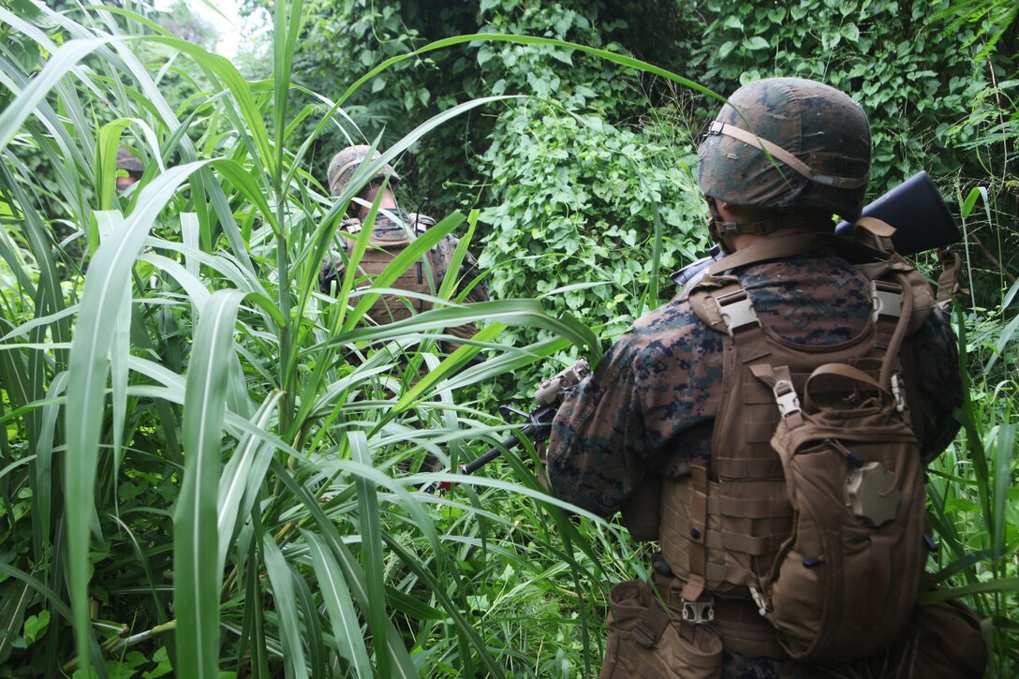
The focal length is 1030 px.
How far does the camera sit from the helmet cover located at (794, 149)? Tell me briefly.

Estimated at 1.53 m.

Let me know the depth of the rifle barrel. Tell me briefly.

Maybe 1.68 m.

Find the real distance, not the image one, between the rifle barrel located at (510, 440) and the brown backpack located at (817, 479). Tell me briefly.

Roughly 0.52 m in a straight line.

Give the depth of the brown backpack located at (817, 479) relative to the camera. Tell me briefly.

1.34 m, roughly.

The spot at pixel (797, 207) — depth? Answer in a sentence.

I'd say 1.53 m.

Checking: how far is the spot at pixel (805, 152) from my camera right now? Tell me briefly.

1.53 m, roughly.

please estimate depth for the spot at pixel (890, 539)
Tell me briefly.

Roughly 1.35 m.

